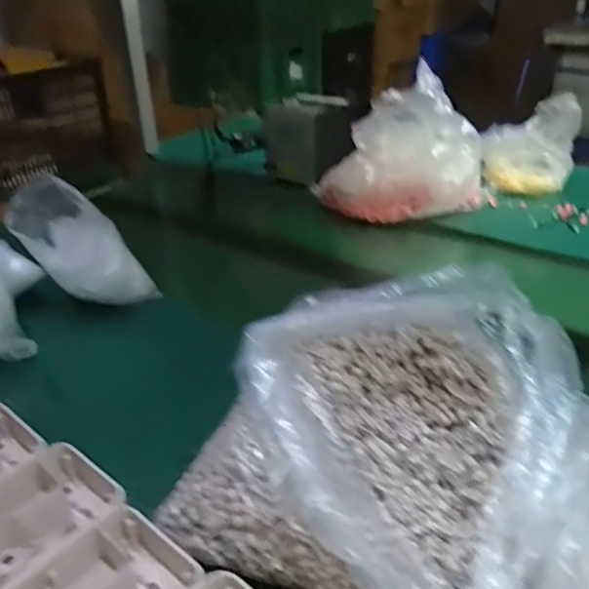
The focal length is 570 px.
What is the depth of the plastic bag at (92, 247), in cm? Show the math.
Opposite edges: (26, 183), (134, 303)
True span ≈ 19.8 cm
Apparent span = √((134 - 26)² + (303 - 183)²) = 161 px
Depth = focal length × true span / apparent span = 570 × 19.8 / 161 = 70.1 cm
